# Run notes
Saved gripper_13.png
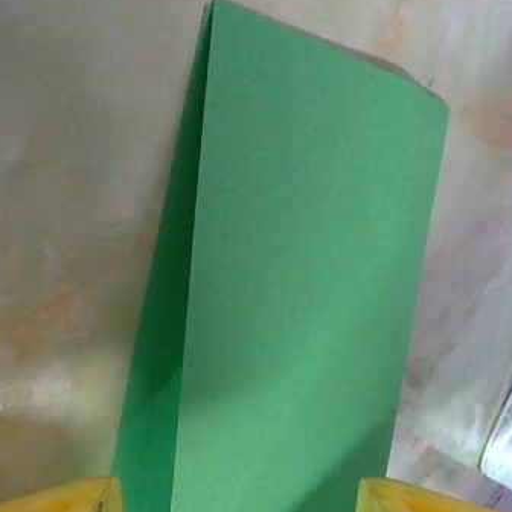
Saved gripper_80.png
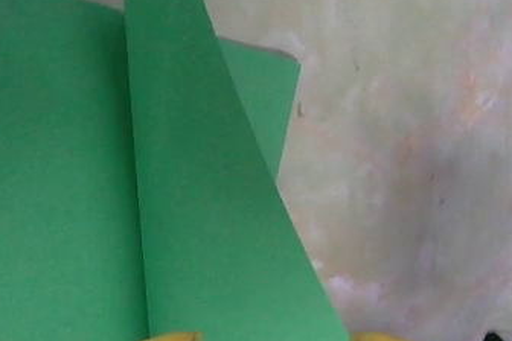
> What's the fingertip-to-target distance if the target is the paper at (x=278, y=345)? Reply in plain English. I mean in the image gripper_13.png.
Something like 2.3 cm.
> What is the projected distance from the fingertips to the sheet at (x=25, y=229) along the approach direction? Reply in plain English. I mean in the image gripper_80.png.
3.3 cm more.
